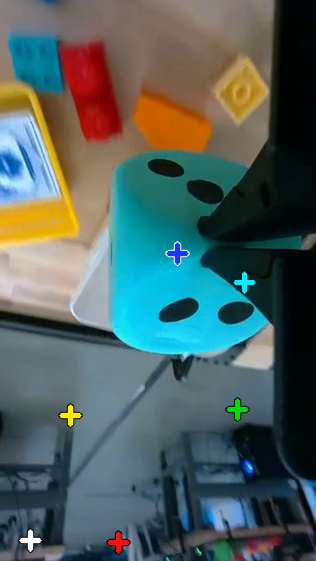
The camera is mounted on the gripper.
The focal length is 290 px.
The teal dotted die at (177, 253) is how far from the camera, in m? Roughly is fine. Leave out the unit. 0.1
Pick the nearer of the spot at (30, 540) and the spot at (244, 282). spot at (244, 282)
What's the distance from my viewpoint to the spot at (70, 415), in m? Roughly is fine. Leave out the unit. 2.4
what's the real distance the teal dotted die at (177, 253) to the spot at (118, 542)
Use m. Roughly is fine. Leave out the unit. 5.6
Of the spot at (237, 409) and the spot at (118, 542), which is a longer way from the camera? spot at (118, 542)
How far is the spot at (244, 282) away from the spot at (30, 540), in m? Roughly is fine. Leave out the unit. 3.2
